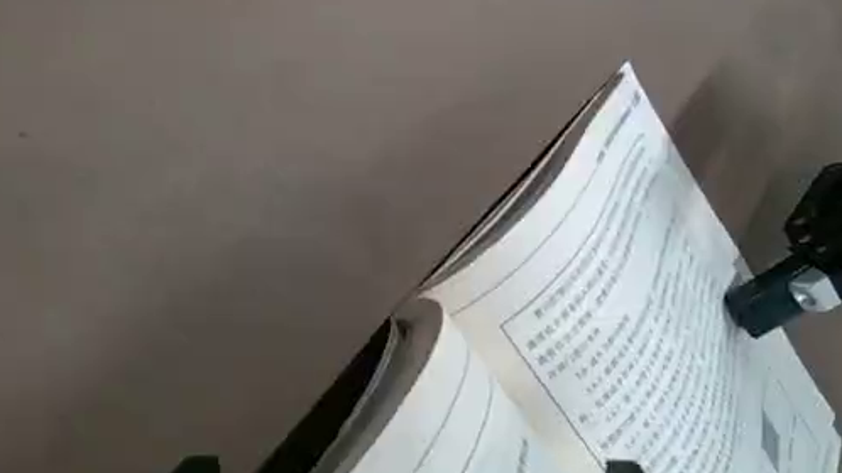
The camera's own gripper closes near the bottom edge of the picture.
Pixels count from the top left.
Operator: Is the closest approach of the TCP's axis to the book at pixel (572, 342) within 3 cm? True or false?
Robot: False.
